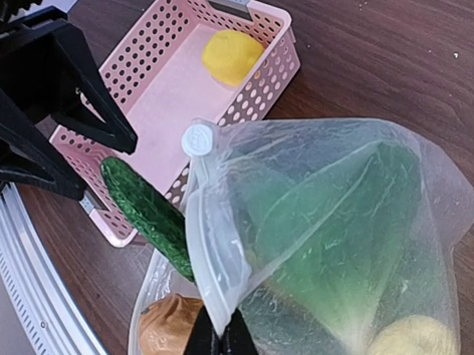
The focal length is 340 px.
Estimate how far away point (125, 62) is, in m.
0.453
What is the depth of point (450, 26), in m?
0.325
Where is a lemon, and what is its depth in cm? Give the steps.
Location: (231, 53)
Opposite edges: (214, 78), (245, 34)
Size in the image = sqrt((245 - 214)^2 + (78 - 34)^2) = 54 px
Real size: about 6.4 cm
Distance from the camera = focal length * real size / size in the image = 340 * 6.4 / 54 = 40.3 cm
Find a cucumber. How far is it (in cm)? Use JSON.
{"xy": [147, 210], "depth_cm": 15.0}
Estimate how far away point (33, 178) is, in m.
0.152
